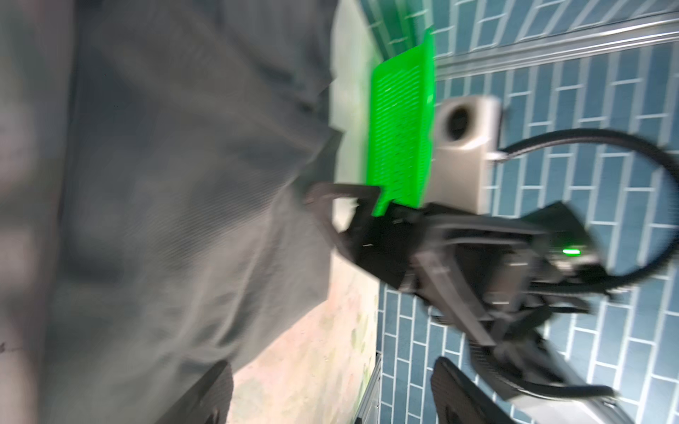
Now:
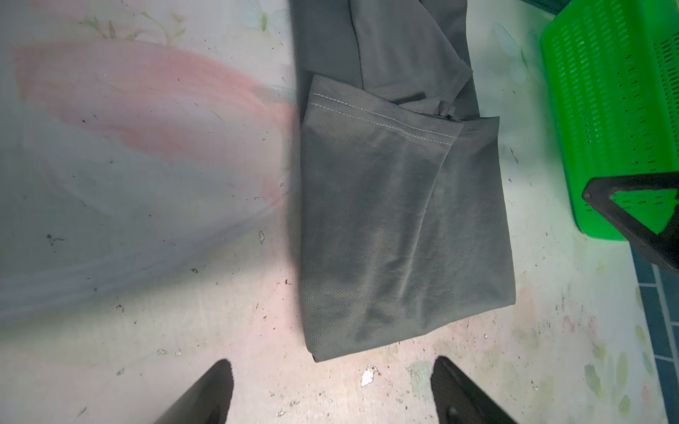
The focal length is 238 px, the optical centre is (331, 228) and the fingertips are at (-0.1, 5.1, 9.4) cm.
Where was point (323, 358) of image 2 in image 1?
out of view
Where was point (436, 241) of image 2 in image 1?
[278, 253]
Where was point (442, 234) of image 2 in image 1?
[284, 244]
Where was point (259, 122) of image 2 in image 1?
out of view
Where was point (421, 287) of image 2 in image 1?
[259, 309]
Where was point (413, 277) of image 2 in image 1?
[251, 299]
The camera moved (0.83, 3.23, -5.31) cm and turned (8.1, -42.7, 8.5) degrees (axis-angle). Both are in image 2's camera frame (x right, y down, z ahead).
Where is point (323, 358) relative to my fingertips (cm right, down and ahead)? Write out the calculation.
In image 1: out of view, so can't triangulate
Depth ≈ 17.9 cm
Right of the camera ≈ -0.6 cm
Down from the camera ≈ 9.1 cm
Offset = (right, down, depth) - fingertips = (-0.6, 9.1, 17.9) - (-0.1, 5.1, 9.4) = (-0.5, 4.0, 8.5) cm
If I closed now, would that point be between the fingertips? no
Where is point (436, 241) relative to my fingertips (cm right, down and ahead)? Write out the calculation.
In image 1: (278, 253)
Lens distortion: small
Without the rotation = (278, 253) rotated by (-8.1, 42.7, -8.5) degrees = (479, 289)
Parallax in y = 289 - 241 = 48 px
Pixels from centre = 289 - 228 = 61 px
Depth = (focal length * move down - pixels from centre * move ahead) / parallax = (238 * 3.23 - 61 * (-5.31)) / 48 = (768.74 - (-323.91)) / 48 = 1092.65 / 48 = 22.8 cm
Right of the camera = (x - centre x) * depth / focal length = (436 - 331) * 22.8 / 238 = 10.1 cm
Down from the camera = (y - centre y) * depth / focal length = (241 - 228) * 22.8 / 238 = 1.2 cm
Offset = (right, down, depth) - fingertips = (10.1, 1.2, 22.8) - (-0.1, 5.1, 9.4) = (10.2, -3.9, 13.4) cm
If I closed now, would that point be between the fingertips? no
